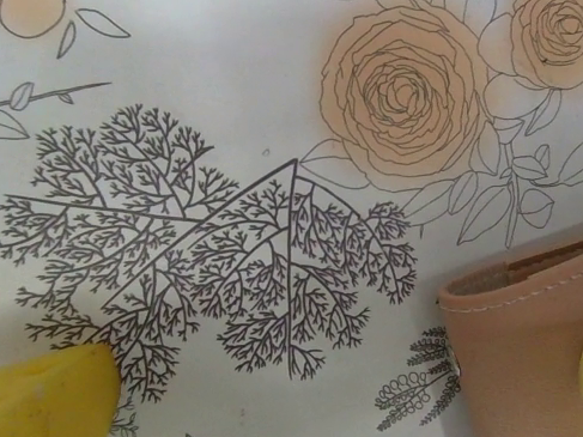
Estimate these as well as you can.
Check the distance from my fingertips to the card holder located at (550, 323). 4.3 centimetres away.
